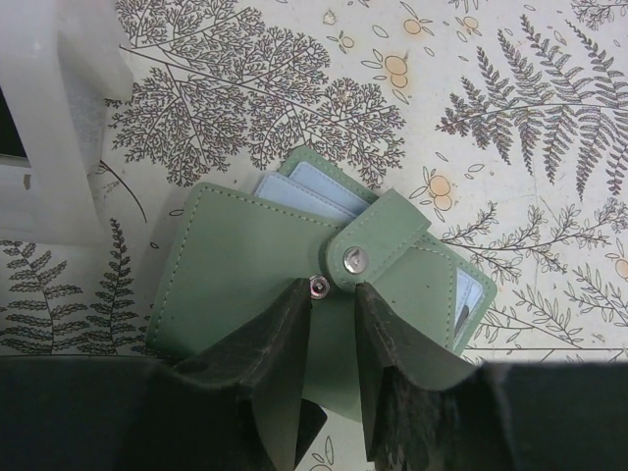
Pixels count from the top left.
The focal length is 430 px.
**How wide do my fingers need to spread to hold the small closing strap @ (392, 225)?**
21 mm.

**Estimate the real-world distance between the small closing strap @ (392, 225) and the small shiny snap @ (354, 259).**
20 mm.

